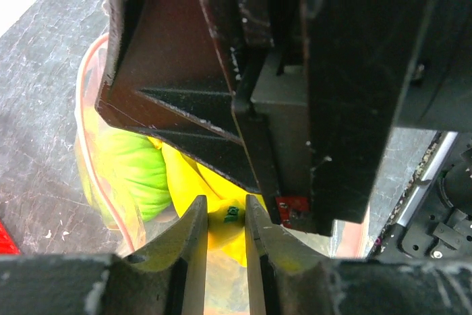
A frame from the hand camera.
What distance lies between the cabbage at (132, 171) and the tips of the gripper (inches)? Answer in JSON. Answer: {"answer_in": 5.5}
